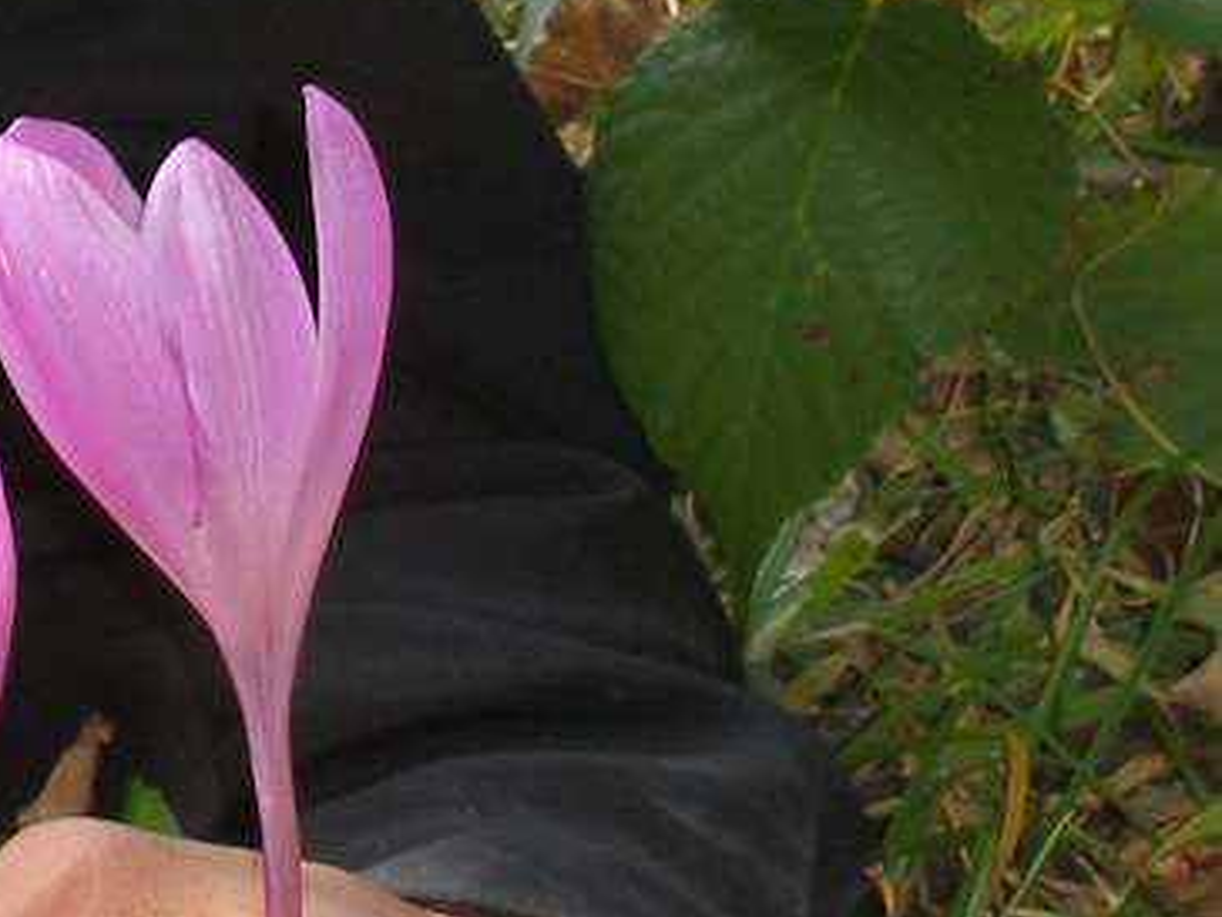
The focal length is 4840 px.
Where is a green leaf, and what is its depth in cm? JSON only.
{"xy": [807, 230], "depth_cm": 65.7}
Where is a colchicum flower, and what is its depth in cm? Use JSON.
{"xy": [243, 545], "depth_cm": 42.5}
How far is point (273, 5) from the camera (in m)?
0.63
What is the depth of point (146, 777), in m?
0.62
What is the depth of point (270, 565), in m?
0.43
